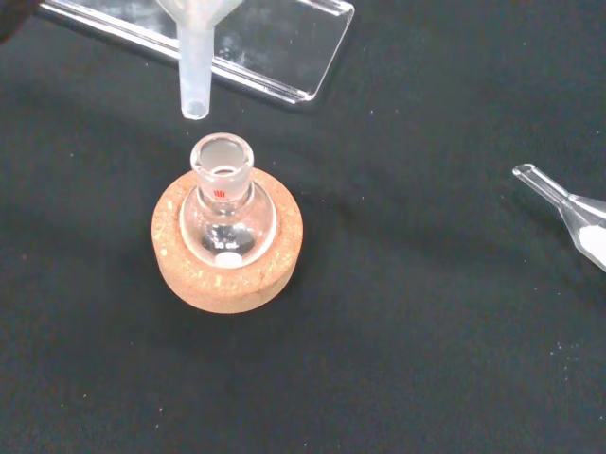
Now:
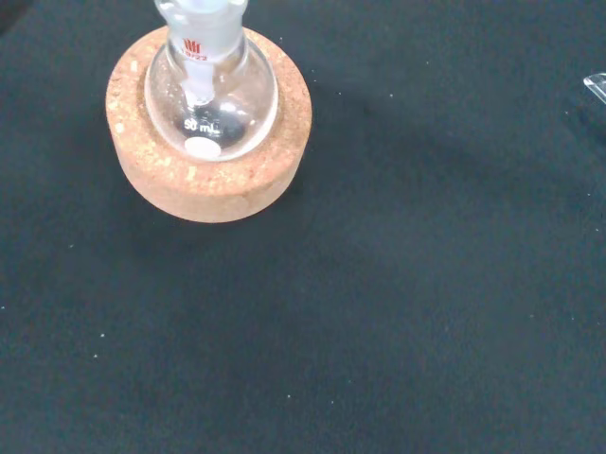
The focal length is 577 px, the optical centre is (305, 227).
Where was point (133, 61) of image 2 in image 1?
[169, 201]
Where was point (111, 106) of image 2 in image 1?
[156, 237]
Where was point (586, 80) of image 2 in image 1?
[514, 171]
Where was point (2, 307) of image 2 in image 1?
[84, 395]
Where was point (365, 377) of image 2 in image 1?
[362, 424]
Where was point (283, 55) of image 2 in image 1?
[277, 183]
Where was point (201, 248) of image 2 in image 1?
[228, 334]
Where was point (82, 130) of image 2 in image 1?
[131, 252]
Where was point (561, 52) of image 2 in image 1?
[494, 148]
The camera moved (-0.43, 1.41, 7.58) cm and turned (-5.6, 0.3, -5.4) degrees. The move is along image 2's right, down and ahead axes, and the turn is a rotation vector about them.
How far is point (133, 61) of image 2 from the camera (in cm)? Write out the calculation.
Match in image 1: (169, 201)
Lens distortion: small
With the camera's turn undone = (169, 201) rotated by (5.6, -0.3, 5.4) degrees = (170, 131)
Shift in y = 131 − 61 = 70 px
Pixels from centre = 131 − 227 = -96 px
Depth = (focal length × move down − pixels from centre × move ahead) / shift = (577 × 1.41 − (-96) × 7.58) / 70 = (813.57 − (-727.68)) / 70 = 1541.25 / 70 = 22.0 cm
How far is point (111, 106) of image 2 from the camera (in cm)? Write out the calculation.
Match in image 1: (156, 237)
Lens distortion: small
With the camera's turn undone = (156, 237) rotated by (5.6, -0.3, 5.4) degrees = (155, 166)
Shift in y = 166 − 106 = 60 px
Pixels from centre = 166 − 227 = -61 px
Depth = (focal length × move down − pixels from centre × move ahead) / shift = (577 × 1.41 − (-61) × 7.58) / 60 = (813.57 − (-462.38)) / 60 = 1275.95 / 60 = 21.3 cm
